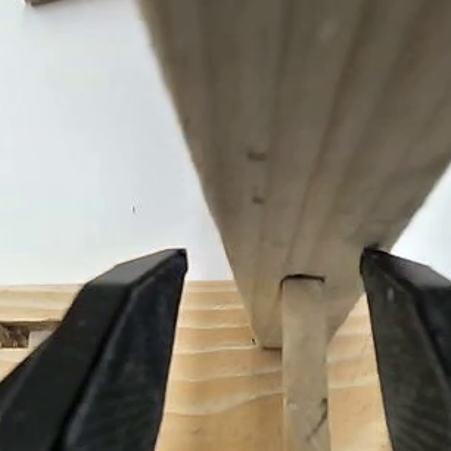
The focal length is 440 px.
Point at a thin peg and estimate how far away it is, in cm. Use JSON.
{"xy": [302, 423], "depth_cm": 10.1}
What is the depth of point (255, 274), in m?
0.12
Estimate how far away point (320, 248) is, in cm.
10.2
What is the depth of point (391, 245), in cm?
10.1
